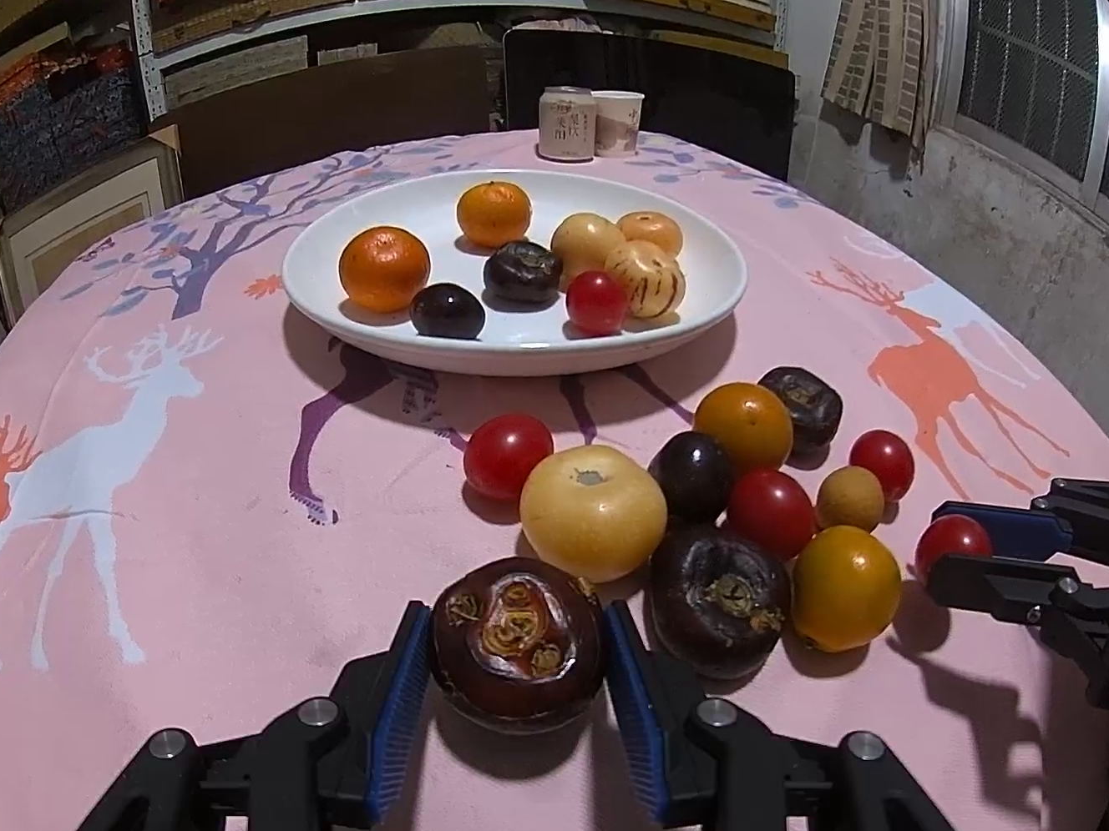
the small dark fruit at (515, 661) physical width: 3.6 centimetres
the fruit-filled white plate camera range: 25.3 centimetres
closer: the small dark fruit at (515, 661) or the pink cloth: the small dark fruit
